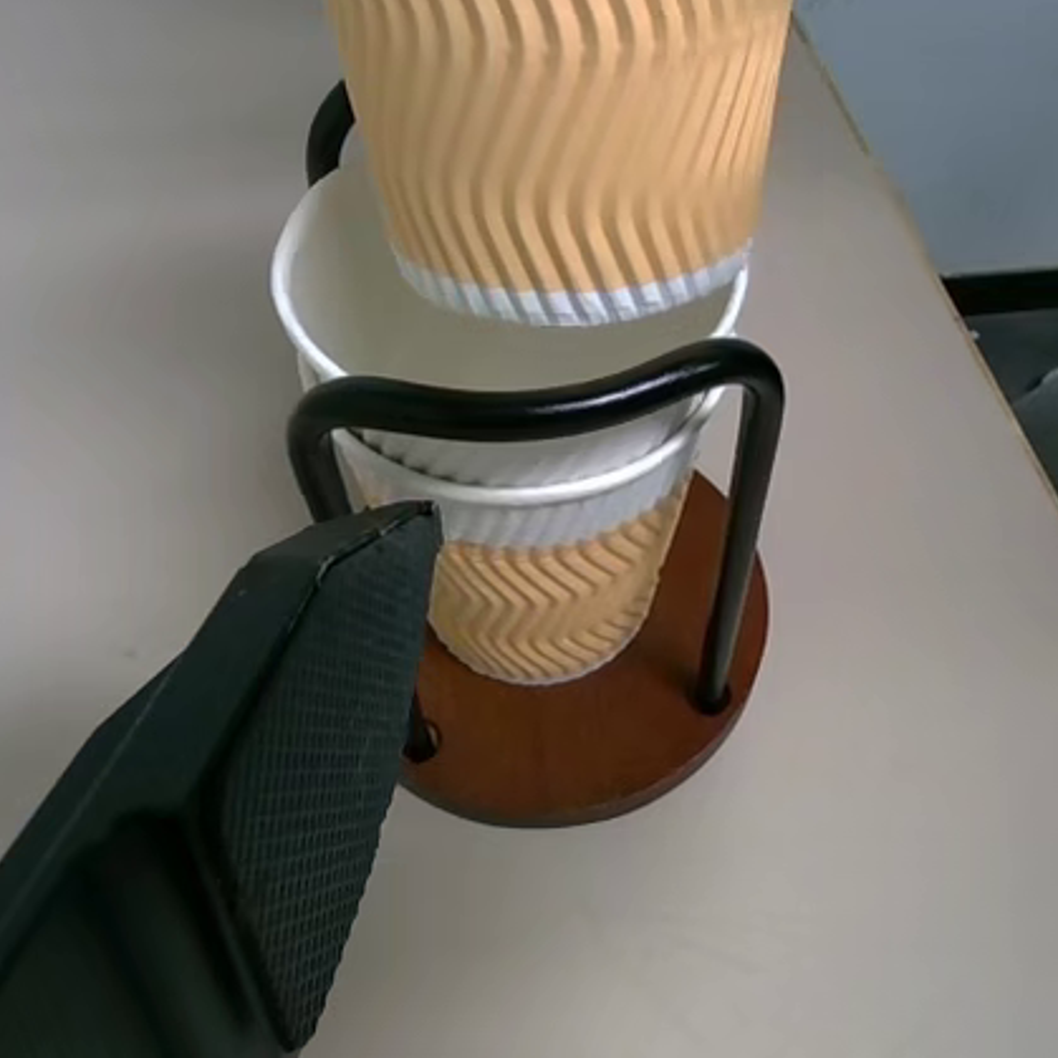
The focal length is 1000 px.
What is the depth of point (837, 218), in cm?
33.6
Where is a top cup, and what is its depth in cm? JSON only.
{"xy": [564, 18], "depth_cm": 10.6}
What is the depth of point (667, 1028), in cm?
19.8
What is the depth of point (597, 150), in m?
0.120
